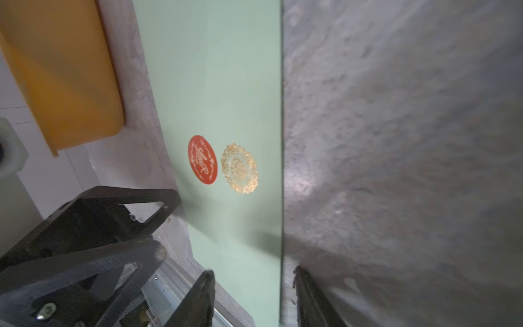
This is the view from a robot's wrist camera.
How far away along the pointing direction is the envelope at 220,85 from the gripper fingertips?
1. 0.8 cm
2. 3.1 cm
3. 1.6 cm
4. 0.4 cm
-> 2. 3.1 cm
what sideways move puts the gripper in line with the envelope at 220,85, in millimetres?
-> 17 mm to the left
